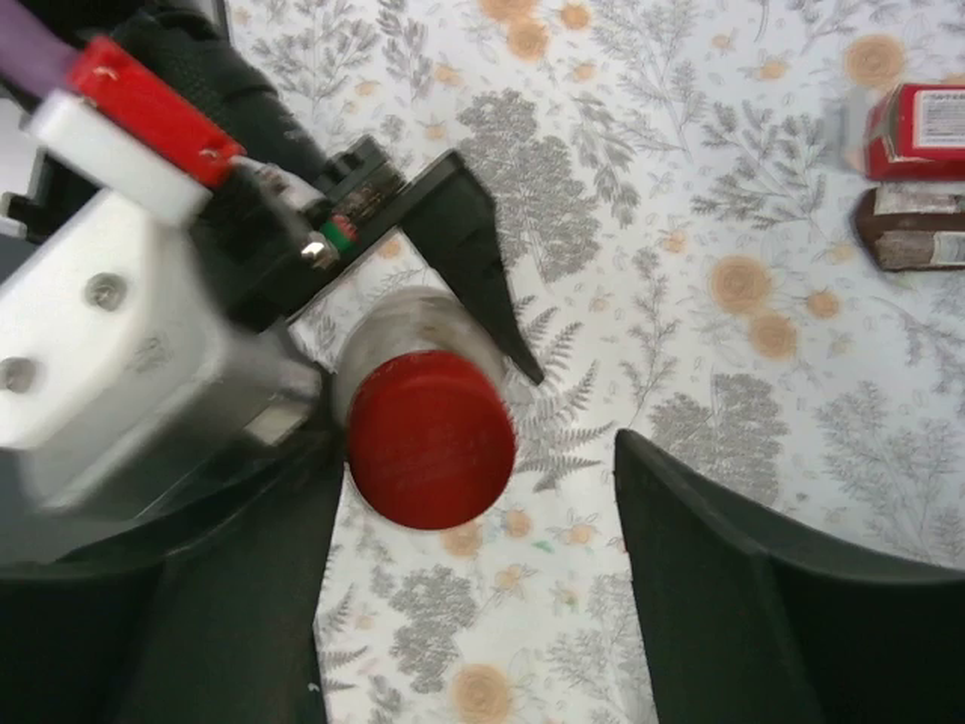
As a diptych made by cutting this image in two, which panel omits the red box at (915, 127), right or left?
left
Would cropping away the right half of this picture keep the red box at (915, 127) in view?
no
